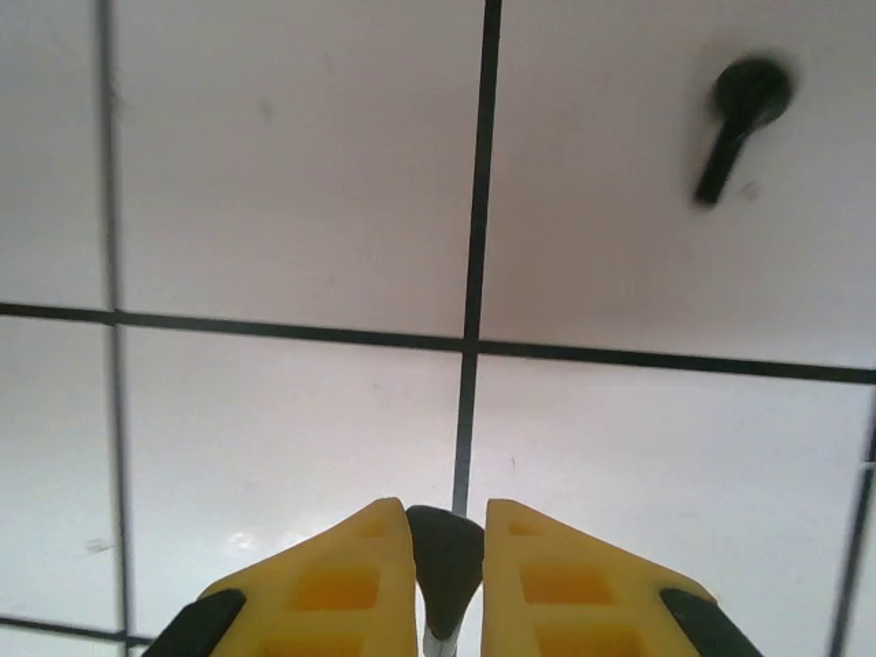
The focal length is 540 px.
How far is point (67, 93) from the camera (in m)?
0.142
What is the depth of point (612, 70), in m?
0.125
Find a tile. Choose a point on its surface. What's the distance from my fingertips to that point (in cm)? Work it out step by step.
Where the fingertips would meet: pixel (449, 533), depth ≈ 9.3 cm
Tile: pixel (713, 475), depth ≈ 13.6 cm
Forward = object depth - fingertip depth = 13.6 - 9.3 = 4.3 cm
Right of the fingertips ≈ 6.8 cm
Down from the fingertips ≈ 0.1 cm
Distance = sqrt(forward^2 + right^2 + down^2) = sqrt(4.3^2 + 6.8^2 + 0.1^2) = 8.0 cm
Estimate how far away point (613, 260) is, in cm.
13.1
